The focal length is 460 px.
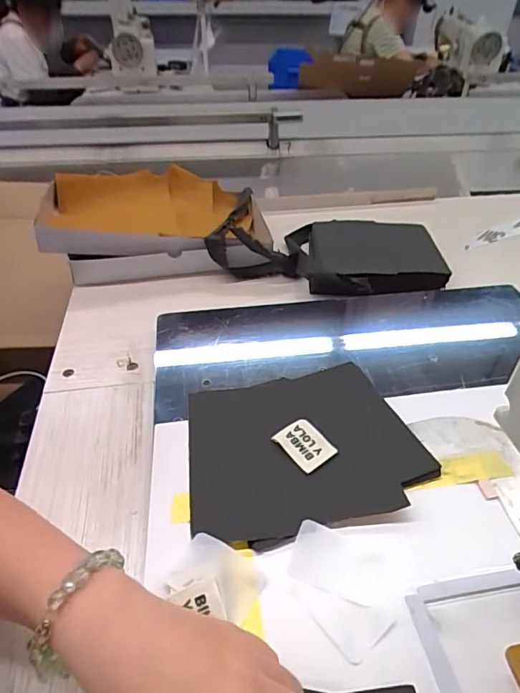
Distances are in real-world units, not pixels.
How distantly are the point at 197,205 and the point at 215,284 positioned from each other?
0.517 feet

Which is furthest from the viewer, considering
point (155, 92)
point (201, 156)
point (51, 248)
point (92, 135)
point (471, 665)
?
point (155, 92)

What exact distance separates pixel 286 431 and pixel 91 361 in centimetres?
24.1

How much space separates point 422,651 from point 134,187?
24.95 inches

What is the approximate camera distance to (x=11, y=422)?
71.5 centimetres

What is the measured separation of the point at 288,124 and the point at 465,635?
3.656 ft

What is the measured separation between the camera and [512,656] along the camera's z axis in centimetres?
26.3

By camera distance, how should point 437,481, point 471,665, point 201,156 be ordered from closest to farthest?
point 471,665 → point 437,481 → point 201,156

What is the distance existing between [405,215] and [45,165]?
74.7cm

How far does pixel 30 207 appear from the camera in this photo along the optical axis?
819mm

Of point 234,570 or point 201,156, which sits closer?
point 234,570

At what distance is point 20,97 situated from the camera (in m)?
1.78

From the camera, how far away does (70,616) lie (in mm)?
232

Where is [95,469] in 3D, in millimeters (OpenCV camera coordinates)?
(-145, 109, 404)

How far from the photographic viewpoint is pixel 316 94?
5.853ft

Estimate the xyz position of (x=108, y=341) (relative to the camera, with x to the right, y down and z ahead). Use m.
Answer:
(-0.175, -0.006, 0.531)

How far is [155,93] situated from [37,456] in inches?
55.31

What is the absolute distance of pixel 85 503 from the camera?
1.259ft

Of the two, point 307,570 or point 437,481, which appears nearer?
point 307,570

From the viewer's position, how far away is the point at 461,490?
0.37 metres

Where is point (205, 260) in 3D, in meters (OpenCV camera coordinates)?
(-0.074, -0.116, 0.625)

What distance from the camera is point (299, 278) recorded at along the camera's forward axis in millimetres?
632

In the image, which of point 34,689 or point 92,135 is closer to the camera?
point 34,689
